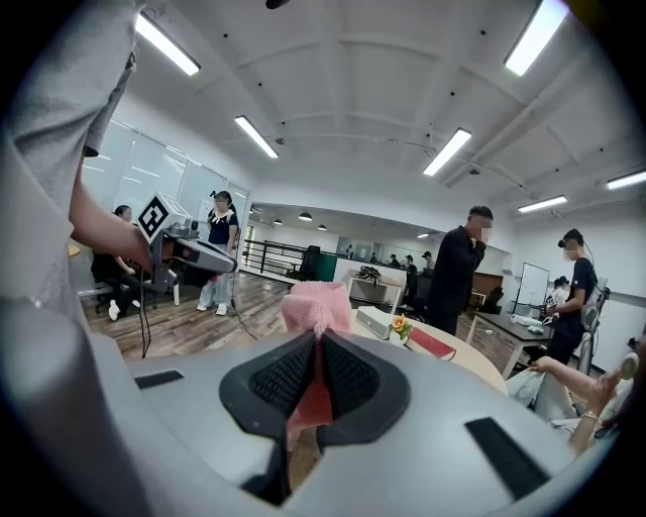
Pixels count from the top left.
true distance the cloth located at (316, 308) to the spot at pixel (229, 301):
8.2 feet
the spot at pixel (215, 142) range from camera:
8.2 feet
the cloth located at (316, 308) depth estimate:
0.4 feet
the spot at pixel (249, 314) range from camera:
6.8 feet
the spot at pixel (395, 132) range from camera:
8.1 feet
the spot at pixel (356, 244) observed depth:
19.1 feet
distance from the spot at pixel (395, 132) to the spot at pixel (356, 244):
13.0 feet
depth to the spot at pixel (229, 301):
6.8 feet
